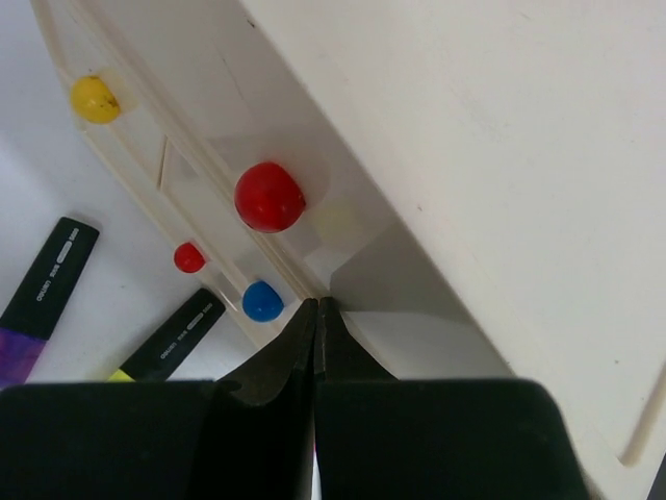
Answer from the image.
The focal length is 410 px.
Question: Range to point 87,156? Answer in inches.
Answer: 10.7 inches.

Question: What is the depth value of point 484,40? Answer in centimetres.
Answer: 10.3 centimetres.

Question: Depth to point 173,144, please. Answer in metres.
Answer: 0.145 metres.

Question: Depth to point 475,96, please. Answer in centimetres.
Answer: 9.8 centimetres.

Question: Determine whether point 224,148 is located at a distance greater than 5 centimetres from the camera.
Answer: Yes.

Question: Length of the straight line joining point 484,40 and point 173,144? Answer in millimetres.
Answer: 105 millimetres.

